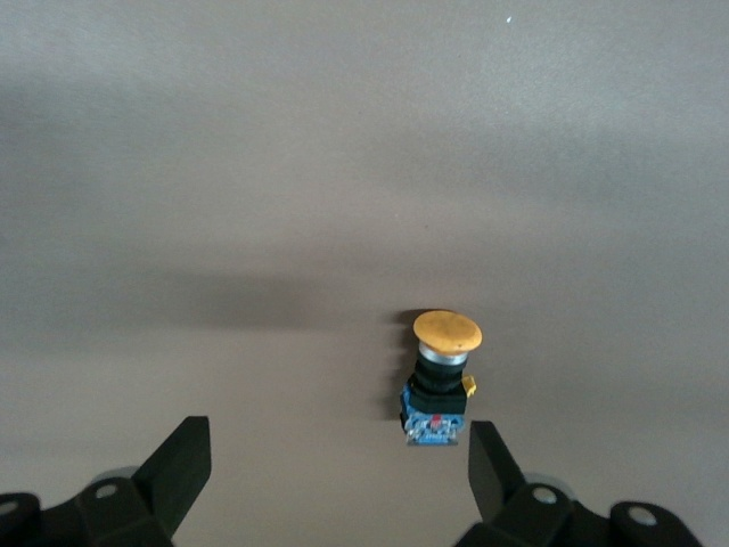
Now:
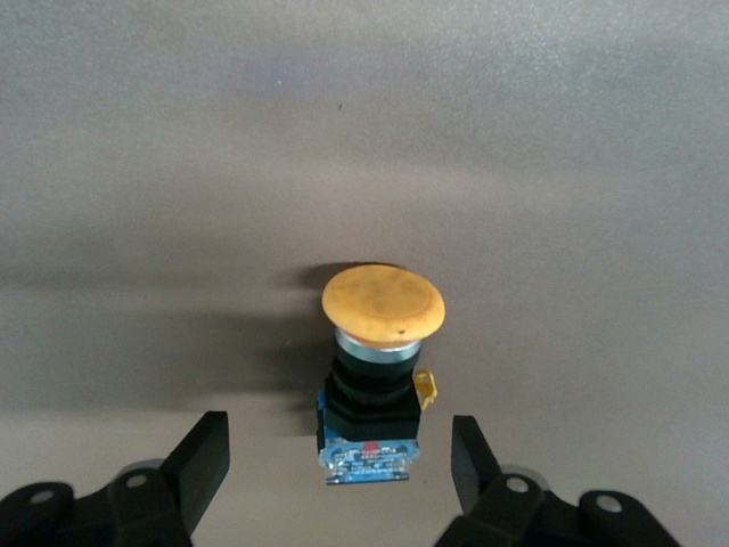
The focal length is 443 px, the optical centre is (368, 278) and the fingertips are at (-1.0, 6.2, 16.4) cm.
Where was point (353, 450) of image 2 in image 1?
[426, 420]
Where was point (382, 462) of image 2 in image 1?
[442, 430]
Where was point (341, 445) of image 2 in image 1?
[418, 416]
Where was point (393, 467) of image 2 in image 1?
[448, 435]
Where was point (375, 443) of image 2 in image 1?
[439, 416]
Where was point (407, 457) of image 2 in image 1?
[457, 428]
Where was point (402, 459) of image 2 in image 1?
[454, 429]
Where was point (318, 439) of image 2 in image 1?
[402, 416]
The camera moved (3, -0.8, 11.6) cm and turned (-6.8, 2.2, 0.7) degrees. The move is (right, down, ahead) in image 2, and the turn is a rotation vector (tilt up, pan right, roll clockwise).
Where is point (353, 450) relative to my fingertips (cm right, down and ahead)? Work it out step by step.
Same point in image 1: (426, 420)
Lens distortion: small
Corrected for the turn = (426, 420) rotated by (6.8, -2.2, -0.7) degrees = (409, 363)
Parallax in y = 363 - 450 = -87 px
Pixels from centre = 363 - 278 = 85 px
Depth = (focal length × move down - pixels from centre × move ahead) / parallax = (443 × (-0.8) - 85 × 11.6) / (-87) = (-354.4 - 986) / (-87) = -1340.4 / (-87) = 15.4 cm
Right of the camera = (x - centre x) × depth / focal length = (353 - 368) × 15.4 / 443 = -0.5 cm
Down from the camera = (y - centre y) × depth / focal length = (450 - 278) × 15.4 / 443 = 6.0 cm
Offset = (right, down, depth) - fingertips = (-0.5, 6.0, 15.4) - (-1.0, 6.2, 16.4) = (0.5, -0.2, -1.0) cm
Between the fingers? yes
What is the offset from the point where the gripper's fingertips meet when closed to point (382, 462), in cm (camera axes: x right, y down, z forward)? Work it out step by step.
Same point in image 1: (442, 430)
Lens distortion: small
Corrected for the turn = (442, 430) rotated by (6.8, -2.2, -0.7) degrees = (424, 372)
Parallax in y = 372 - 462 = -90 px
Pixels from centre = 372 - 278 = 94 px
Depth = (focal length × move down - pixels from centre × move ahead) / parallax = (443 × (-0.8) - 94 × 11.6) / (-90) = (-354.4 - 1090.4) / (-90) = -1444.8 / (-90) = 16.1 cm
Right of the camera = (x - centre x) × depth / focal length = (382 - 368) × 16.1 / 443 = 0.5 cm
Down from the camera = (y - centre y) × depth / focal length = (462 - 278) × 16.1 / 443 = 6.7 cm
Offset = (right, down, depth) - fingertips = (0.5, 6.7, 16.1) - (-1.0, 6.2, 16.4) = (1.5, 0.5, -0.3) cm
Between the fingers? yes
